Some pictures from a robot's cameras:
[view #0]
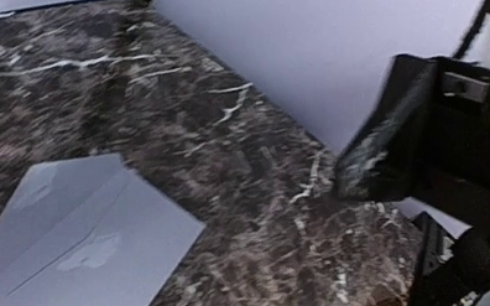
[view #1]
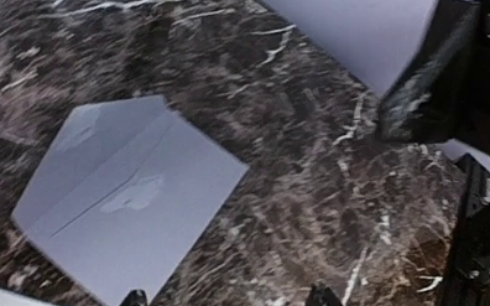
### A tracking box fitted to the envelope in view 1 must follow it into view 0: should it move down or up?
Down

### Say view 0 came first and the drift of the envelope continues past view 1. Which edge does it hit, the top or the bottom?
The top

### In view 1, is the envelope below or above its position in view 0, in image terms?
Above

